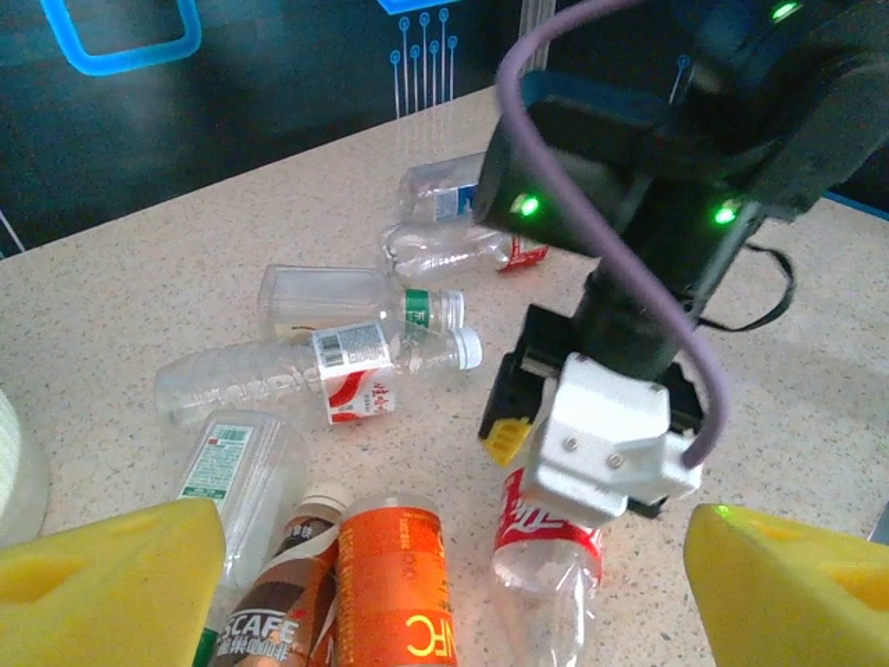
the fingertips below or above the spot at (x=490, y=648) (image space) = above
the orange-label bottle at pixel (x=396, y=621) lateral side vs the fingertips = left
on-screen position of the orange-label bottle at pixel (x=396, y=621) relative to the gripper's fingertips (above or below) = below
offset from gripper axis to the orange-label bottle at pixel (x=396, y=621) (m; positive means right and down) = -0.03, 0.16
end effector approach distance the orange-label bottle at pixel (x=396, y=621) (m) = 0.09
